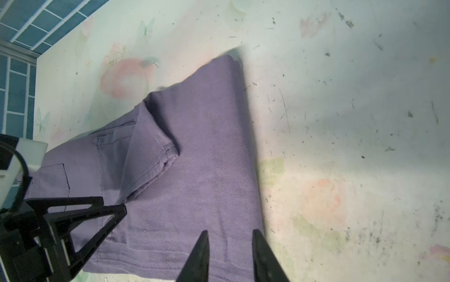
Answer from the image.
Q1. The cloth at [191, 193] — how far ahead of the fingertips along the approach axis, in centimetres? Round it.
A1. approximately 10 centimeters

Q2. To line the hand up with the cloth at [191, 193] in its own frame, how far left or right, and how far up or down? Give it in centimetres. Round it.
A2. left: 5 centimeters; down: 6 centimeters

